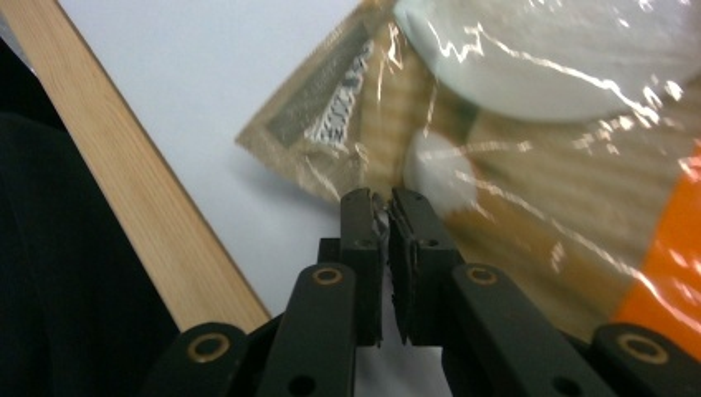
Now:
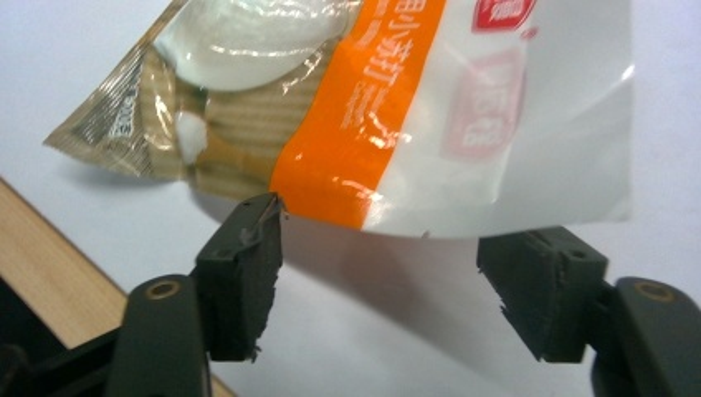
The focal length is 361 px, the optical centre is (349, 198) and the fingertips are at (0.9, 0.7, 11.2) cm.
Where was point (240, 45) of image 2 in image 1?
[541, 48]
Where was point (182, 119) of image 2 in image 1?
[428, 145]
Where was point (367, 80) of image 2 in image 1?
out of view
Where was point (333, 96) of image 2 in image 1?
out of view
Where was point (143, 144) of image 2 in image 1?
[354, 161]
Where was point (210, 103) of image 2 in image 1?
[479, 130]
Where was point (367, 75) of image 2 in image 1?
out of view
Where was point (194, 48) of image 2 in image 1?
[468, 37]
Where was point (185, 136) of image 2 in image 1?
[434, 175]
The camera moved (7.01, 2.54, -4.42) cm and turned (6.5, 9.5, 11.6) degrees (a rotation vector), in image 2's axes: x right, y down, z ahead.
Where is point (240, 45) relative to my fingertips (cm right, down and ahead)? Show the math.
Same point in image 1: (541, 48)
Lens distortion: small
Without the rotation = (541, 48) rotated by (-6.5, -9.5, -11.6) degrees = (438, 76)
Disparity in x = 438 - 240 = 198 px
Pixels from centre = 438 - 349 = 89 px
Depth = (focal length * move right - pixels from centre * move ahead) / disparity = (361 * 7.01 - 89 * (-4.42)) / 198 = (2530.61 - (-393.38)) / 198 = 2923.99 / 198 = 14.8 cm
Right of the camera = (x - centre x) * depth / focal length = (240 - 349) * 14.8 / 361 = -4.5 cm
Down from the camera = (y - centre y) * depth / focal length = (45 - 198) * 14.8 / 361 = -6.3 cm
From the fingertips = (right, down, depth) - fingertips = (-4.5, -6.3, 14.8) - (0.9, 0.7, 11.2) = (-5.4, -7.0, 3.6) cm
Would closing now pinch that exact spot? no
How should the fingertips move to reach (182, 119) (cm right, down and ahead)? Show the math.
Same point in image 1: (428, 145)
Lens distortion: small
Without the rotation = (428, 145) rotated by (-6.5, -9.5, -11.6) degrees = (359, 178)
Disparity in x = 359 - 182 = 177 px
Pixels from centre = 359 - 349 = 10 px
Depth = (focal length * move right - pixels from centre * move ahead) / disparity = (361 * 7.01 - 10 * (-4.42)) / 177 = (2530.61 - (-44.2)) / 177 = 2574.81 / 177 = 14.5 cm
Right of the camera = (x - centre x) * depth / focal length = (182 - 349) * 14.5 / 361 = -6.7 cm
Down from the camera = (y - centre y) * depth / focal length = (119 - 198) * 14.5 / 361 = -3.2 cm
From the fingertips = (right, down, depth) - fingertips = (-6.7, -3.2, 14.5) - (0.9, 0.7, 11.2) = (-7.6, -3.9, 3.3) cm
Would closing now pinch that exact spot? no
